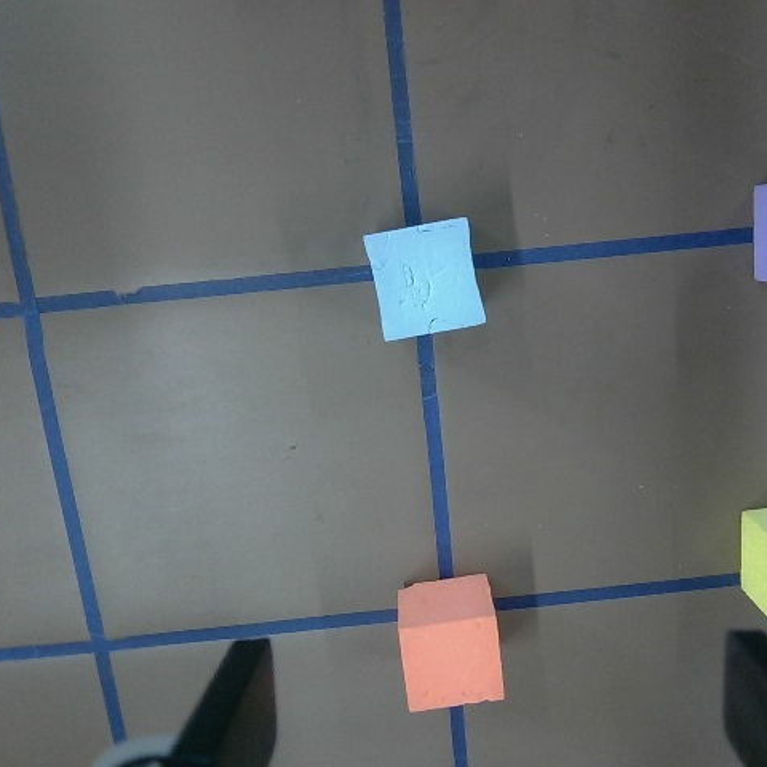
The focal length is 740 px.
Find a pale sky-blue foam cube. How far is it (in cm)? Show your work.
Location: (424, 272)
Opposite edges: (415, 227), (434, 331)
Span in the image = sqrt((434 - 415)^2 + (331 - 227)^2) = 106 px
True span ≈ 5.8 cm
Distance from the camera = focal length * true span / span in the image = 740 * 5.8 / 106 = 40.5 cm
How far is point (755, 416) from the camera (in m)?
0.499
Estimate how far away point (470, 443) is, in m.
0.496
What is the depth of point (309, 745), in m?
0.543
